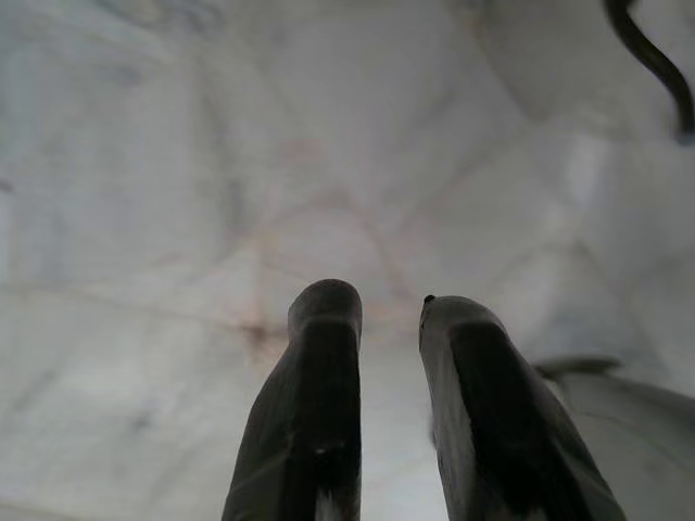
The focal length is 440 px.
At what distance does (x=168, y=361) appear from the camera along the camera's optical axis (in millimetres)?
676

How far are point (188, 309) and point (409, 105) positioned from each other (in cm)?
49.7

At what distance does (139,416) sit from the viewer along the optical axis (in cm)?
67.1

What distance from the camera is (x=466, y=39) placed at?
0.78 metres

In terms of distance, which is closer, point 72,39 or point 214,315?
point 214,315

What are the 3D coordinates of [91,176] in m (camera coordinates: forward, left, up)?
(0.739, 0.439, 0.139)

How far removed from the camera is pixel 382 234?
67.5 cm

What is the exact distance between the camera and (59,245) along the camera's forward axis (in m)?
0.73

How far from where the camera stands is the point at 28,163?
0.75 meters

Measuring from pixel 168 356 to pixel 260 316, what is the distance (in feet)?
0.51

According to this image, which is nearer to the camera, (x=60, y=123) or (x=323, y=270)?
(x=323, y=270)

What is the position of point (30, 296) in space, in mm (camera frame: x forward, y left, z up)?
(727, 533, -64)

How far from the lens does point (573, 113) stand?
2.466ft

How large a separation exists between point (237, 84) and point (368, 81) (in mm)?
223

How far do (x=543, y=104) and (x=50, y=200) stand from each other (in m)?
0.86

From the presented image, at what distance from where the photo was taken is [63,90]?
0.75 meters

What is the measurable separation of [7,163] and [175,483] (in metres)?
0.60

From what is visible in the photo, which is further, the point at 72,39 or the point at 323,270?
the point at 72,39

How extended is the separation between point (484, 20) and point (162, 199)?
64.1 centimetres

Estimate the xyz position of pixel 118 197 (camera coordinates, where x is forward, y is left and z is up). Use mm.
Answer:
(729, 387, 103)

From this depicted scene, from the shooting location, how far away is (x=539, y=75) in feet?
2.52
